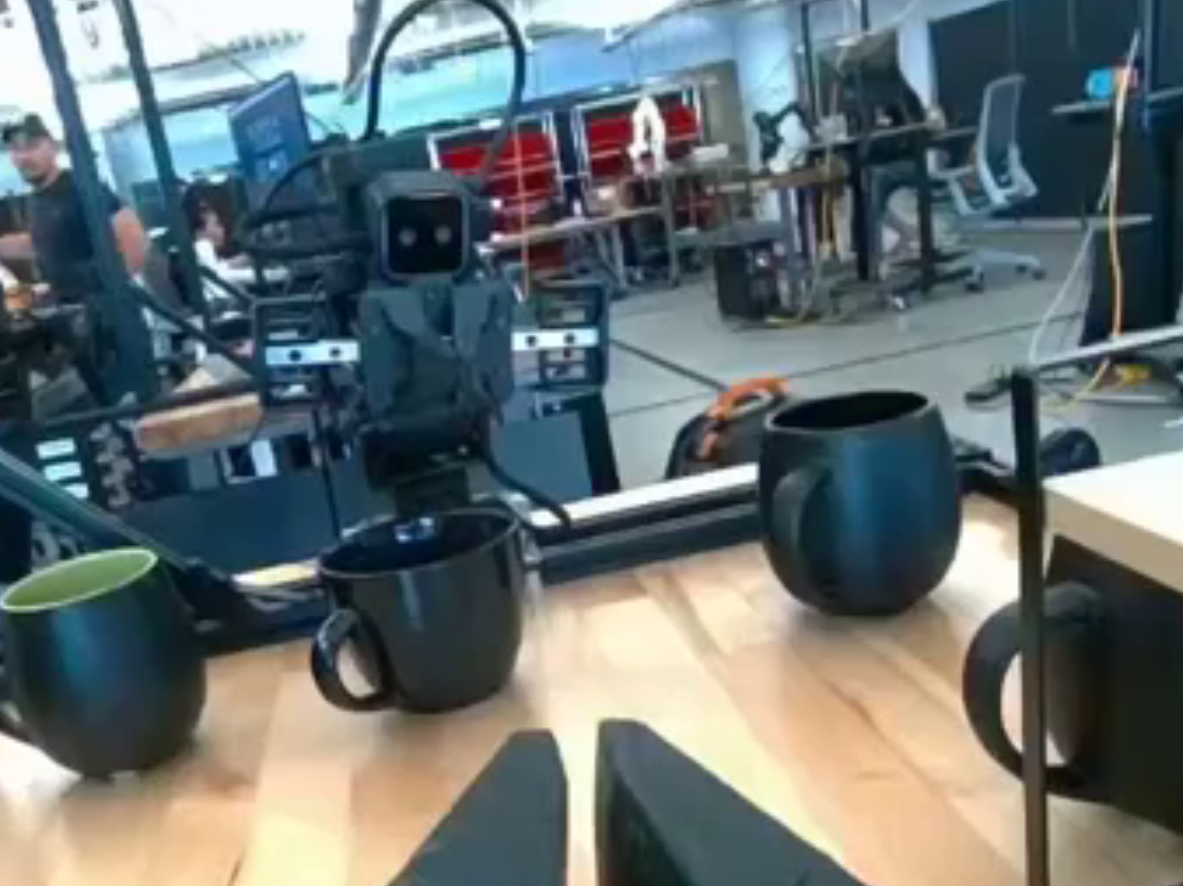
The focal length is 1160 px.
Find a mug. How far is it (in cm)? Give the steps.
Pixel: (425, 572)
Edges: (334, 611), (519, 611)
Size in the image = 519 - 334 = 185 px
Actual size ~ 9.7 cm
Distance from the camera = focal length * actual size / size in the image = 1160 * 9.7 / 185 = 60.8 cm
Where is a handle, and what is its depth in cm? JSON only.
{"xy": [348, 632], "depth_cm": 61.1}
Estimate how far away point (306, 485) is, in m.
2.083
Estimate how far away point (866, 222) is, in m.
5.389
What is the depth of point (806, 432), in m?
0.594
